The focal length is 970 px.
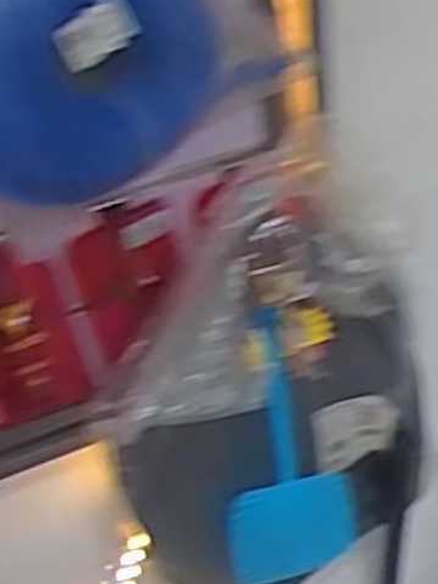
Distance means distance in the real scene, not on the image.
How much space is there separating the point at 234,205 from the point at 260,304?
8.2 cm

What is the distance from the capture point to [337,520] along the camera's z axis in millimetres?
952

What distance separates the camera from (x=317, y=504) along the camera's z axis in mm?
931

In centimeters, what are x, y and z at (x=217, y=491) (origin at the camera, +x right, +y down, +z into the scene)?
(-0.1, 18.1, 88.3)

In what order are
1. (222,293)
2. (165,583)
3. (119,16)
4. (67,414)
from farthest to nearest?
1. (165,583)
2. (67,414)
3. (222,293)
4. (119,16)

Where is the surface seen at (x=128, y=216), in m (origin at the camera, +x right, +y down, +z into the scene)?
(-0.072, -0.060, 0.772)

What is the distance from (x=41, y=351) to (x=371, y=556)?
0.570 meters

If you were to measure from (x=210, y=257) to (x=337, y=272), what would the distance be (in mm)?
117

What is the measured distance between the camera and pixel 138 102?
0.635 m

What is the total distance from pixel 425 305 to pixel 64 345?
0.475 metres

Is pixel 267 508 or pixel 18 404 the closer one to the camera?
pixel 18 404

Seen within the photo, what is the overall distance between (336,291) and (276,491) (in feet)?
0.712

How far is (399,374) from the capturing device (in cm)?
88.9

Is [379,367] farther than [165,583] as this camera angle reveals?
No

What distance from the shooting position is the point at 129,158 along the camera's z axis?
25.79 inches

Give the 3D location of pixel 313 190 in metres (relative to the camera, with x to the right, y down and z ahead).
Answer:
(0.073, -0.079, 0.744)

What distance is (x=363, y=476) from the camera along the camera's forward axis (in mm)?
1024

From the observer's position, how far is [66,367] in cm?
82.1

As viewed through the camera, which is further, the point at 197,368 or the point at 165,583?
the point at 165,583

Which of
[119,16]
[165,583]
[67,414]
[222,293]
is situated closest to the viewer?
[119,16]

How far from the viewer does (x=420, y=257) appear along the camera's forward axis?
107.1 cm

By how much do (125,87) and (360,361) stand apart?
36.9 cm

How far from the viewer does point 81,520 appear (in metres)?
0.919
